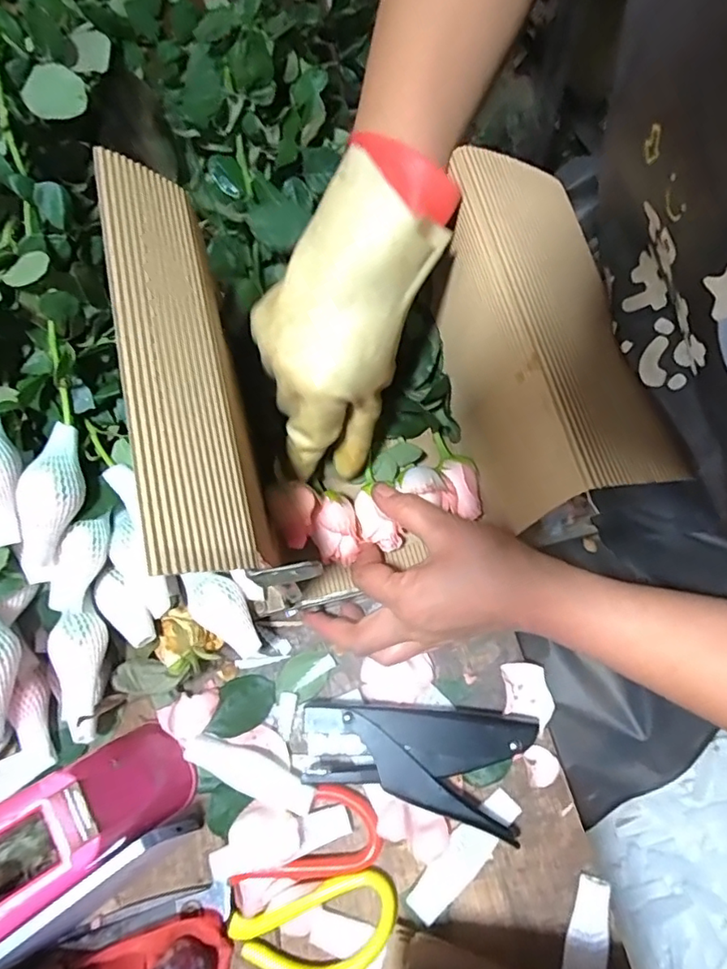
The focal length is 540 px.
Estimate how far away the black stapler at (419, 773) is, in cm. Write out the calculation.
Opposite edges: (304, 706), (531, 746)
Real span ≈ 15.1 cm
Span in pixels = √((531 - 304)² + (746 - 706)²) = 230 px
Depth = focal length × real span / span in pixels = 540 × 15.1 / 230 = 35.5 cm
